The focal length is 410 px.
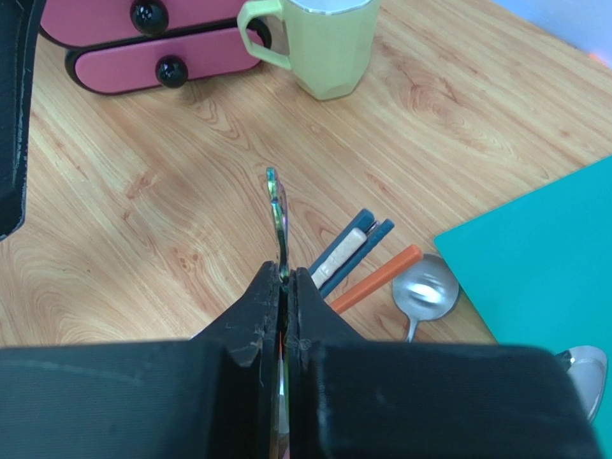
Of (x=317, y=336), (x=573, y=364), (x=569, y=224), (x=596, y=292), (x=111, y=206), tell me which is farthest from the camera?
(x=111, y=206)

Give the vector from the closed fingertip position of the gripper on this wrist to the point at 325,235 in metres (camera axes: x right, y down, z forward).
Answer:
(0.023, -0.012, 0.202)

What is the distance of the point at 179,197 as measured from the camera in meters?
0.370

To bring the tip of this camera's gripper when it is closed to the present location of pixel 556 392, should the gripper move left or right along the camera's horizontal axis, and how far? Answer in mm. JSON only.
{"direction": "right", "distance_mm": 26}

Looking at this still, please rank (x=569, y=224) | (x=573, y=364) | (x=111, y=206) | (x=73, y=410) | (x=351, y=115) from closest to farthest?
(x=73, y=410) → (x=573, y=364) → (x=569, y=224) → (x=111, y=206) → (x=351, y=115)

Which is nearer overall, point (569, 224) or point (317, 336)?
point (317, 336)

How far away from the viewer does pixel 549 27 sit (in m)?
0.444

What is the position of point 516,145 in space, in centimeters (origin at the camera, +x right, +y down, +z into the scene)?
(19.4, -7.8, 38.5)

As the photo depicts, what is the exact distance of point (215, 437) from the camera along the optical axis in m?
0.039

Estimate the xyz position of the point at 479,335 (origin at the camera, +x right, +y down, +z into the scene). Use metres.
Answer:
(0.131, 0.080, 0.317)

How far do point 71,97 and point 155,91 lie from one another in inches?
3.59

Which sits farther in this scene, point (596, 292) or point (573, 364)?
point (596, 292)

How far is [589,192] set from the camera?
0.356 metres

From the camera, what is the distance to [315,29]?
1.042 feet

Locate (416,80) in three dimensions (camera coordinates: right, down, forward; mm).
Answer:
(112, -151, 418)

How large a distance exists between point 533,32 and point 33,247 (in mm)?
542

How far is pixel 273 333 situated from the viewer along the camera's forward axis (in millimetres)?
89

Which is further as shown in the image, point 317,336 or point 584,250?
point 584,250

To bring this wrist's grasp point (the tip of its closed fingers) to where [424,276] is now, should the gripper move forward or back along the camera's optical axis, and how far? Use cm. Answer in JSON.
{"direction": "forward", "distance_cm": 16.3}

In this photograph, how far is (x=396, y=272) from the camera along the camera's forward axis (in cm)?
19.5

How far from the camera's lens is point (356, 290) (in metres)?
0.202

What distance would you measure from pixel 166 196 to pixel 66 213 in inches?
3.64

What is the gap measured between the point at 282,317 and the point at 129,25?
347 mm

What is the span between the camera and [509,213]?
1.143 ft

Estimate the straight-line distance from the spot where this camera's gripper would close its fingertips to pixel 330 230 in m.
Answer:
0.207

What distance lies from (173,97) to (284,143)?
0.130 meters

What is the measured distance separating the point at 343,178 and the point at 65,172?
265mm
